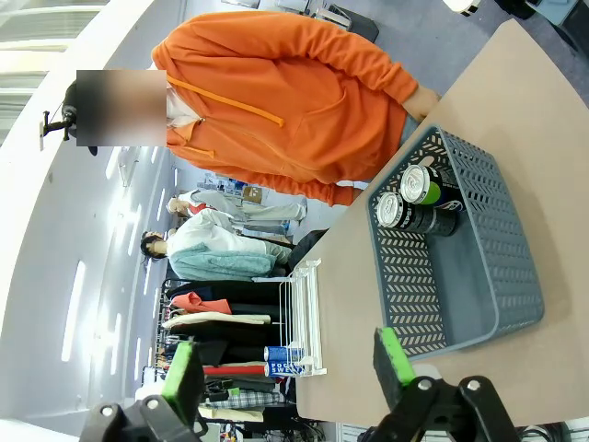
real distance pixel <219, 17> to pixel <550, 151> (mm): 699
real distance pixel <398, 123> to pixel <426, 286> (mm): 423
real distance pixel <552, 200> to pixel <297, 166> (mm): 566
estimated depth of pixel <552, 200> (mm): 396
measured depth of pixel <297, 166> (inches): 31.6
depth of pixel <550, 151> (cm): 40.0
